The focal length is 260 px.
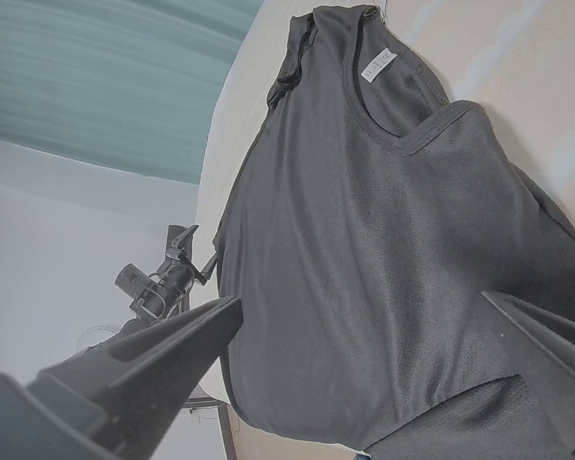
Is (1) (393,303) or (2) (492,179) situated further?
(1) (393,303)

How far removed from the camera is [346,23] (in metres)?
0.210

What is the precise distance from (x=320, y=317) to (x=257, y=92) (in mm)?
511

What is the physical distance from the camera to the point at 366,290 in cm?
17.5

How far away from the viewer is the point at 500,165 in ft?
0.294

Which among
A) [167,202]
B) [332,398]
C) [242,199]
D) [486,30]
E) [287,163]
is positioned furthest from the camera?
[167,202]

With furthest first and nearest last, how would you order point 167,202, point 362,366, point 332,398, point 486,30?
point 167,202, point 332,398, point 362,366, point 486,30

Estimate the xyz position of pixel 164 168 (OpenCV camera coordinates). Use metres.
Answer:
(-1.222, -0.544, 2.443)

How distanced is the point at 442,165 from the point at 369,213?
2.57 inches

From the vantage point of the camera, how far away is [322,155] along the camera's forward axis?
0.810ft

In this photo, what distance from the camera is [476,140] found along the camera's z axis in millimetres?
99

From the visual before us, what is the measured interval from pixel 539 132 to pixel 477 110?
0.034 metres

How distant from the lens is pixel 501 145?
95 millimetres

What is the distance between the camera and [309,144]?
0.906 feet

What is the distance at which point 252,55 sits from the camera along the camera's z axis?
72.5 cm

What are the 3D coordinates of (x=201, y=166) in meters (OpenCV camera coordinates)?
(-0.858, -0.590, 2.494)

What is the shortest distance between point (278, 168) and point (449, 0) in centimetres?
28.0

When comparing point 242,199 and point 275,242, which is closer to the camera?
point 275,242

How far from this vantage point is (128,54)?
1376 mm

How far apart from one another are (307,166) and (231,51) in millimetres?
1637

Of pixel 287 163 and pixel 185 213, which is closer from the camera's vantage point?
pixel 287 163

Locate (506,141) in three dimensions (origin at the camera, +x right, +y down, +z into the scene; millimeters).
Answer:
(108, -40, 93)

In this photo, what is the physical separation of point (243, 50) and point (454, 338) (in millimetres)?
1236
